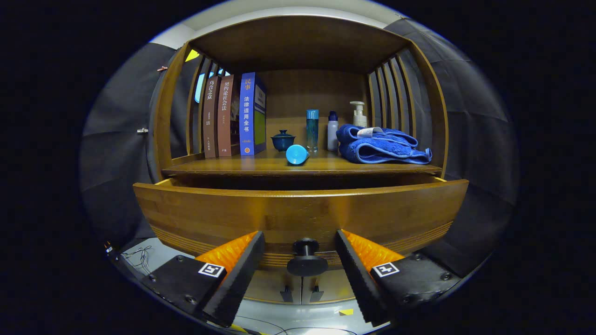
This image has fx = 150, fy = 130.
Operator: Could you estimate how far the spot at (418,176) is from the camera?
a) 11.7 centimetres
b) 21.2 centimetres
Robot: b
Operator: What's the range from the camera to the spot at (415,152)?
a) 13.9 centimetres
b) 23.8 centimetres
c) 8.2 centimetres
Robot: b
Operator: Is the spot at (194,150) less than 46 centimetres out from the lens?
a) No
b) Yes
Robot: b
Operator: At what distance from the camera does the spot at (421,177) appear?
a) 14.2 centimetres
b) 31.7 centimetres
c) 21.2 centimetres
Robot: c
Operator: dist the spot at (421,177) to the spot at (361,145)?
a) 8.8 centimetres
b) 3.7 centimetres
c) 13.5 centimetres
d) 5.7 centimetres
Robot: c
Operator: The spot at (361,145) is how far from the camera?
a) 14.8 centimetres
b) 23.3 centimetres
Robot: b
